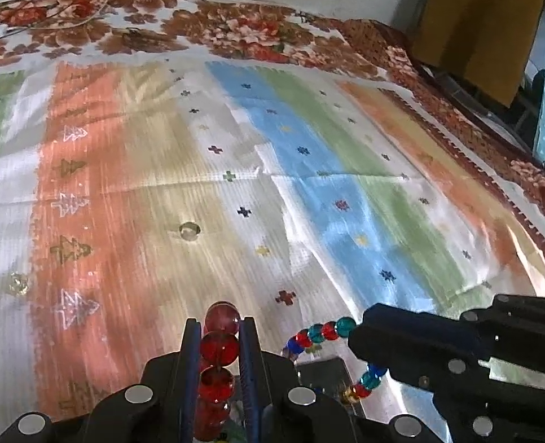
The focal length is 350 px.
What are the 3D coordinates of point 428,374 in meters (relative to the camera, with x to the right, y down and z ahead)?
(0.058, 0.053, 0.108)

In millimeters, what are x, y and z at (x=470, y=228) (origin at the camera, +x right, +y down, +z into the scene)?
(352, 7, 540)

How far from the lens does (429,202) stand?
0.55 m

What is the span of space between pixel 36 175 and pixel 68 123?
120mm

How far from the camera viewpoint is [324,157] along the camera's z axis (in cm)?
53.2

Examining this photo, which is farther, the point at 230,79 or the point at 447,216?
the point at 230,79

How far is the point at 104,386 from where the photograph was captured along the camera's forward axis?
0.694 feet

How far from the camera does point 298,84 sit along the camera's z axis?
0.74 metres

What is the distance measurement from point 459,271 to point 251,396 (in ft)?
1.50

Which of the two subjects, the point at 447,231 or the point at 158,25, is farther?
the point at 158,25

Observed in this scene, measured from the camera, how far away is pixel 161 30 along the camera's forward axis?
75.3 centimetres

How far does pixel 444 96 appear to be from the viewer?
3.402 feet

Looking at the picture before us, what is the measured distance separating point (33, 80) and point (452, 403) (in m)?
0.69

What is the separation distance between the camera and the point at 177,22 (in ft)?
2.59

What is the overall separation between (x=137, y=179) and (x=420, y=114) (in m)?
0.82

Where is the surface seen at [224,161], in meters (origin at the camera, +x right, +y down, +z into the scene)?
(-0.061, -0.079, 0.443)

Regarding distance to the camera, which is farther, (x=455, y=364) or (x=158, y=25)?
(x=158, y=25)

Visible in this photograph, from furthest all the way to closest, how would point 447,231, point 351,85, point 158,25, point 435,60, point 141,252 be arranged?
point 435,60 > point 351,85 > point 158,25 > point 447,231 > point 141,252

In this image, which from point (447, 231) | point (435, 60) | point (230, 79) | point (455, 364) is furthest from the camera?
point (435, 60)

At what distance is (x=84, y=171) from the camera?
0.36 m

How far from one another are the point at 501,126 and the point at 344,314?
108.8cm

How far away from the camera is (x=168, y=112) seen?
0.50 metres

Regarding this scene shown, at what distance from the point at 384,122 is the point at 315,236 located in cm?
47.8
